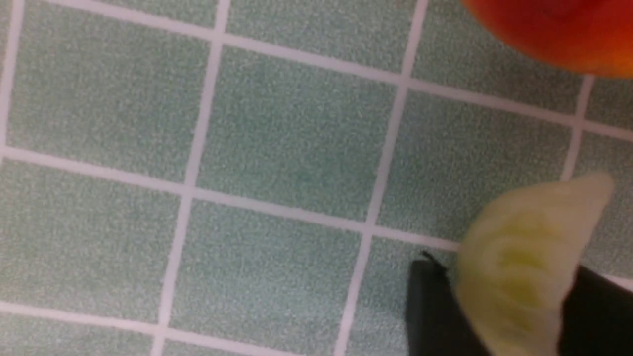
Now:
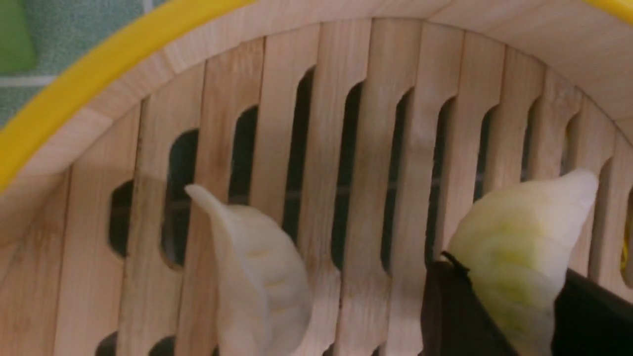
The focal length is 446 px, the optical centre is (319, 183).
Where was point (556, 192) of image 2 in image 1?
moved
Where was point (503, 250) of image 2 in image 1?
moved
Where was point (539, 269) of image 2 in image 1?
moved
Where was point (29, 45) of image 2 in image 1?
out of view
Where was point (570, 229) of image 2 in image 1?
moved
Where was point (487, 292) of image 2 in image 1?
on the gripper
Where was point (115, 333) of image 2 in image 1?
out of view
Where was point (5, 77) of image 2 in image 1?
out of view
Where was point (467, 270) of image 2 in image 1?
on the gripper
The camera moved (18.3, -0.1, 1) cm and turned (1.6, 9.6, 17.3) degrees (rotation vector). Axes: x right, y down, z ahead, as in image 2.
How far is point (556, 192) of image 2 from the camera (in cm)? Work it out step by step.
Match in image 1: it moved, so can't triangulate
Estimated depth ≈ 10.1 cm
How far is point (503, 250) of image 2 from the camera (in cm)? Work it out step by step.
Match in image 1: it moved, so can't triangulate
Estimated depth ≈ 9.9 cm
